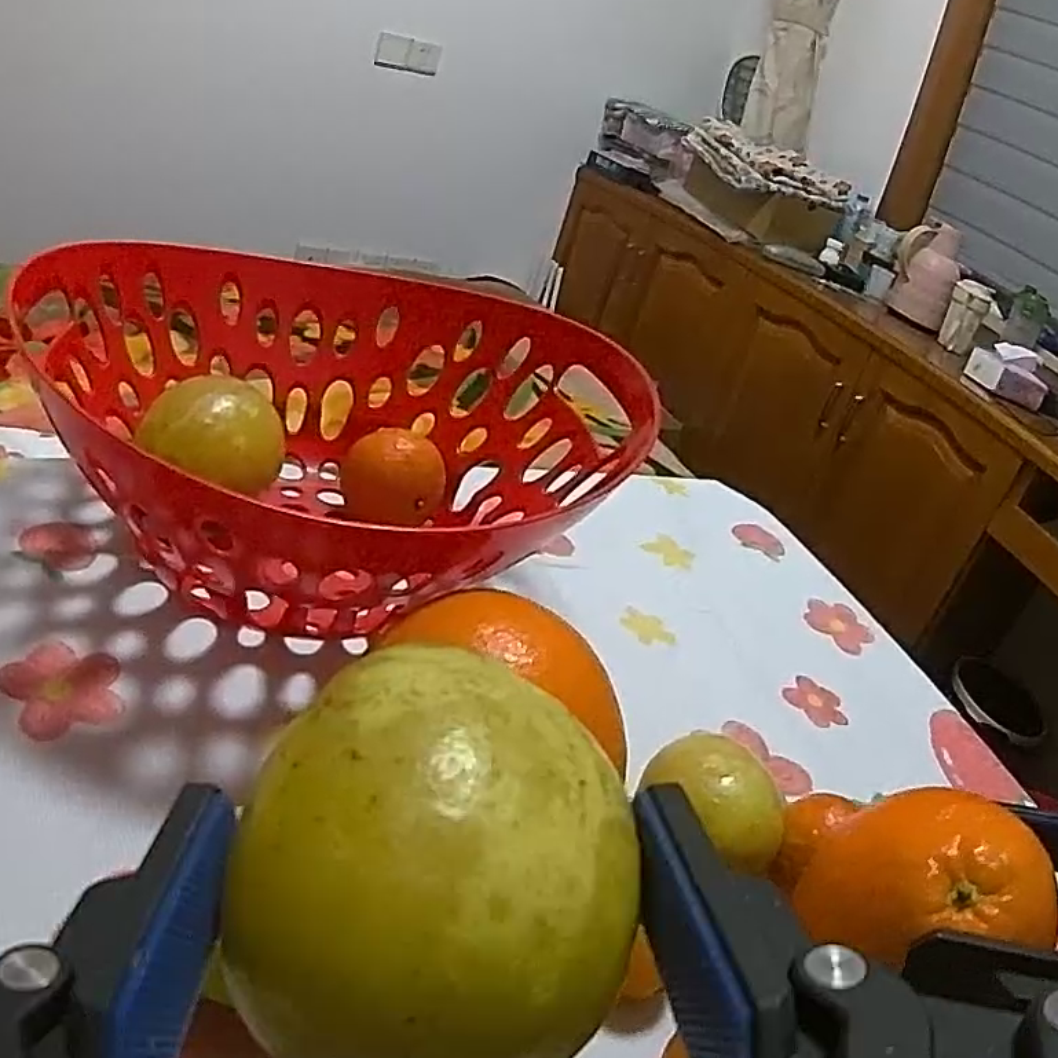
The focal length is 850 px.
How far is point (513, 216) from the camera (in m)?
2.28
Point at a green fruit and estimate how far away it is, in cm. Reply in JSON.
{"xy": [213, 434], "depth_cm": 31.9}
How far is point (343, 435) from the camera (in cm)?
40.8
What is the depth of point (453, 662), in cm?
11.6
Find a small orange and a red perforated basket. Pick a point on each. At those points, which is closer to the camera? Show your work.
Small orange: pixel (395, 475), depth ≈ 35.9 cm
Red perforated basket: pixel (310, 585), depth ≈ 24.7 cm
Comparison: 24.7 < 35.9
Closer to the camera: red perforated basket
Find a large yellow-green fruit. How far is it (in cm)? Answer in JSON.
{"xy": [434, 881], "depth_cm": 8.8}
